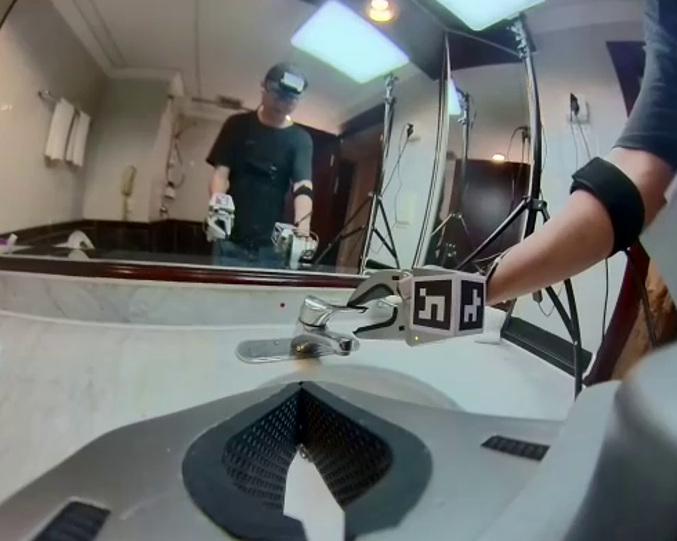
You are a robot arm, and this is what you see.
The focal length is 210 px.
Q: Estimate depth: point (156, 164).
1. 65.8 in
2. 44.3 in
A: 2
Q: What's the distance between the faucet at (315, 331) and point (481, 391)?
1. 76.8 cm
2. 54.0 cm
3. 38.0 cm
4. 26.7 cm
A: 3
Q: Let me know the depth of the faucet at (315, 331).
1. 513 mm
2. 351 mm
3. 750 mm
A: 2
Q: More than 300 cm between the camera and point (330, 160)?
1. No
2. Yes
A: 1
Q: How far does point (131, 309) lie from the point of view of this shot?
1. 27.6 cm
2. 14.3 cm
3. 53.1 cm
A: 1
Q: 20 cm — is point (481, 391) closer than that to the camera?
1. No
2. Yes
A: 1
